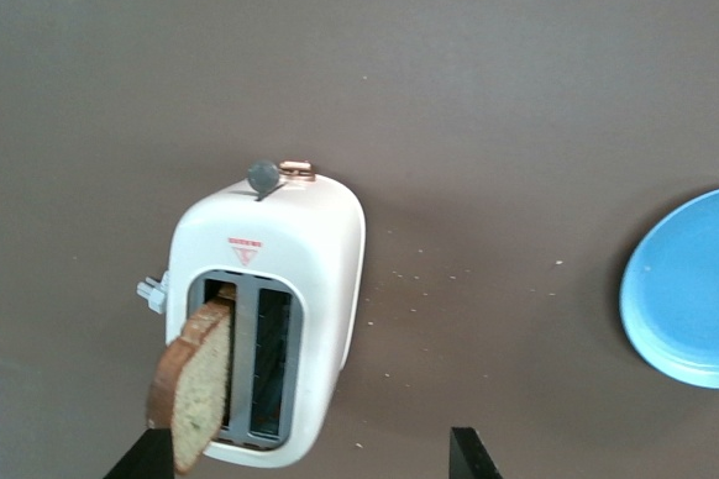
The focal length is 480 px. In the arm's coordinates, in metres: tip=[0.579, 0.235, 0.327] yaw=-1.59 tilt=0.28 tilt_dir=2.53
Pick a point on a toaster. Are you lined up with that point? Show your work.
Toaster: pixel (315, 267)
Going straight down, the gripper lands at: (384, 215)
Gap right in the image ≈ -0.035 m
Gap up in the image ≈ 0.000 m
Image right, in the arm's axes = (cos(yaw), sin(yaw)) = (cos(-1.59), sin(-1.59)) = (-0.019, -1.000)
Image up, in the arm's axes = (-sin(yaw), cos(yaw)) = (1.000, -0.019)
Move = gap right · image right + gap up · image up = -0.035 · (-0.019, -1.000) + 0.000 · (1.000, -0.019) = (0.001, 0.035) m
New position = tip + move = (0.579, 0.235) + (0.001, 0.035) = (0.580, 0.270) m
Length of the move = √(0.001² + 0.035²) = 0.035 m
Lined up (within 0.02 m)? 0.035 ≥ 0.02, so no
